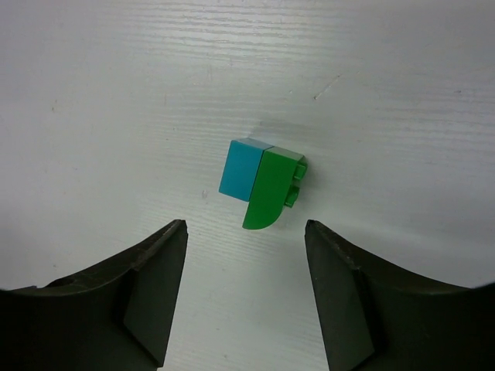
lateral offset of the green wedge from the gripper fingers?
14mm to the right
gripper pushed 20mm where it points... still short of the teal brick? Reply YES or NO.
YES
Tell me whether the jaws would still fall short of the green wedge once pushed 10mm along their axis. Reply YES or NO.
YES
